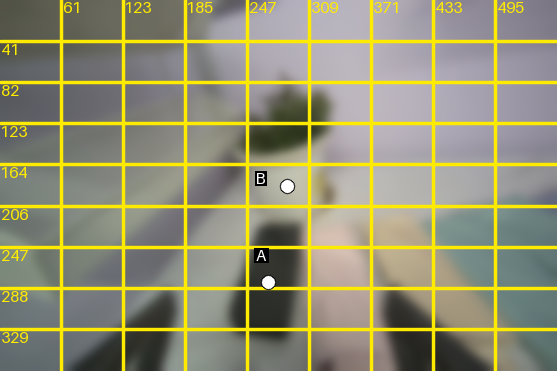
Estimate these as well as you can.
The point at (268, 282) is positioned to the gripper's left.
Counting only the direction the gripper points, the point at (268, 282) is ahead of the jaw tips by 12.5 centimetres.
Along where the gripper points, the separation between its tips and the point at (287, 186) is 23.1 centimetres.
